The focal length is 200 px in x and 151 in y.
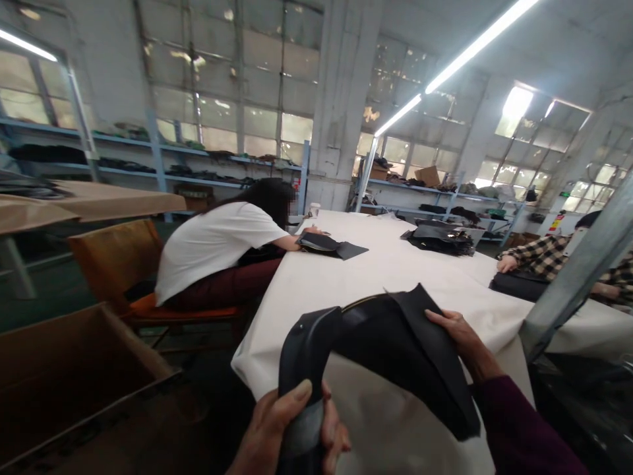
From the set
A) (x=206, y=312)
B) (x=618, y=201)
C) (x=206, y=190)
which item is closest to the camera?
(x=618, y=201)

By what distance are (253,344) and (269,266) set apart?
57.4 centimetres

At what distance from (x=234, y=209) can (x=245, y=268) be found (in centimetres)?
32.6

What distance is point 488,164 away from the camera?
3899 mm

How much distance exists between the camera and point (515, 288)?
59.4 cm

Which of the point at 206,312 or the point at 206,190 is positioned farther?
the point at 206,190

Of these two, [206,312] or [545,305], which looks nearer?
[545,305]

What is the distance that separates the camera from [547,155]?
3.714 meters

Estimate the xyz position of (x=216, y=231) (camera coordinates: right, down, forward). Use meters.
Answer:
(-0.376, -0.028, 0.971)

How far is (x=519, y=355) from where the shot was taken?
356mm

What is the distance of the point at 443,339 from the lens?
298mm

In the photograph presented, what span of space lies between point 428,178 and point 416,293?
3.888 metres

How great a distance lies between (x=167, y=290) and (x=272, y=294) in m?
0.586

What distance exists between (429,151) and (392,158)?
1.015m

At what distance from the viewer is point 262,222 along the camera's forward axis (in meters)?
0.997

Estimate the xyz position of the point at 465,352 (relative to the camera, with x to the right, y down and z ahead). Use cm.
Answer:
(24.0, 25.3, 27.7)

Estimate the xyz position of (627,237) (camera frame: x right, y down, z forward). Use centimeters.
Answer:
(54.9, -0.2, 22.5)

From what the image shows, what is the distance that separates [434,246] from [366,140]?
11.241 feet

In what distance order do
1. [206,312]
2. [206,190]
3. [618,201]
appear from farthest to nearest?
[206,190], [206,312], [618,201]

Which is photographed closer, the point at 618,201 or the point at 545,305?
the point at 618,201

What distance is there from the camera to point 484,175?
3997 millimetres

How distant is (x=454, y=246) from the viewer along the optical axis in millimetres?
1077

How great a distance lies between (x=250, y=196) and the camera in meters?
1.132
